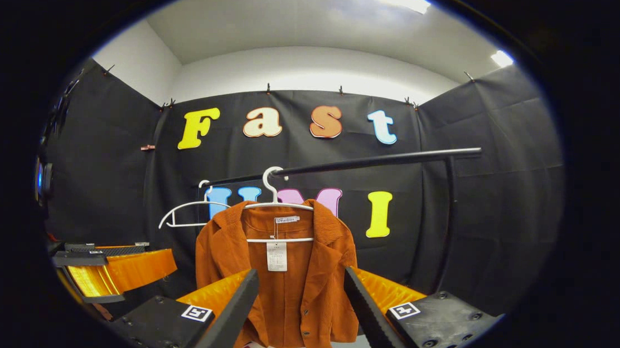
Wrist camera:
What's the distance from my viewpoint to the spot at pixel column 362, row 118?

It's roughly 114.2 cm from the lens.

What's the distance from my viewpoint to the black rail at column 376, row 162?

It's roughly 29.7 cm from the lens.

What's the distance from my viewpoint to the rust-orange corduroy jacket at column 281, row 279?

It's roughly 37.1 cm from the lens.

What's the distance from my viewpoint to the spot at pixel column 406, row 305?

It's roughly 6.0 cm from the lens.

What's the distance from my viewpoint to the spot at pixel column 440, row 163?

It's roughly 102.3 cm from the lens.

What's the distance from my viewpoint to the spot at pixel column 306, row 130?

It's roughly 105.8 cm from the lens.

